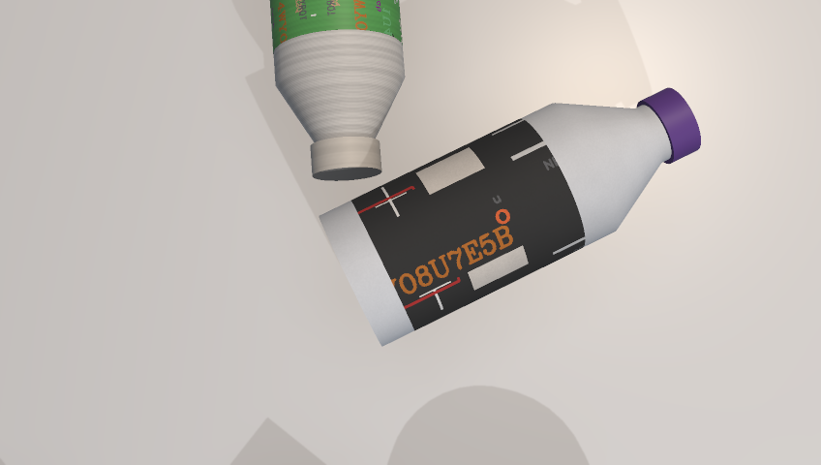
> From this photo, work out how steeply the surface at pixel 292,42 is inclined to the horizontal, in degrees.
38
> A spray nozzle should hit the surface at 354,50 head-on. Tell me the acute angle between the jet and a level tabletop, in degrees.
73
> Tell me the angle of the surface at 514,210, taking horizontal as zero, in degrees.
13
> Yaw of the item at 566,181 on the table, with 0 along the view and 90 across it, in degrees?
63
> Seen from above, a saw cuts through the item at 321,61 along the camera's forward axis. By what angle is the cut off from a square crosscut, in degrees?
85
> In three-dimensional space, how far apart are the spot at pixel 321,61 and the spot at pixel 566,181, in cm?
11
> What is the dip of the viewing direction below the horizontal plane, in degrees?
83
